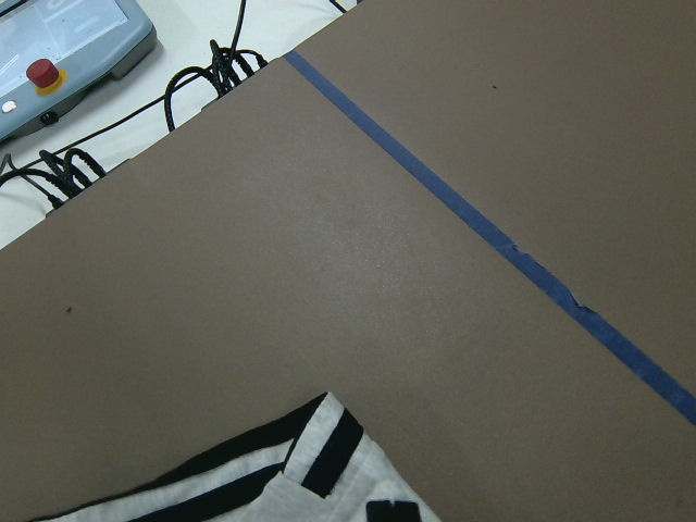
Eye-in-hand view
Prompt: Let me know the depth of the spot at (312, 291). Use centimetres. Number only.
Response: 27.7

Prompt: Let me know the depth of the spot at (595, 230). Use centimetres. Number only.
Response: 26.2

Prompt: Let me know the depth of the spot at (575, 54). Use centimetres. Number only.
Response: 31.9

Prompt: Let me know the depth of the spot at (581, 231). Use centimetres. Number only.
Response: 26.3

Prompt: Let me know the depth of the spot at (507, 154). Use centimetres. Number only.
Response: 29.4

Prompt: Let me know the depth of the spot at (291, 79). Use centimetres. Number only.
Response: 36.0

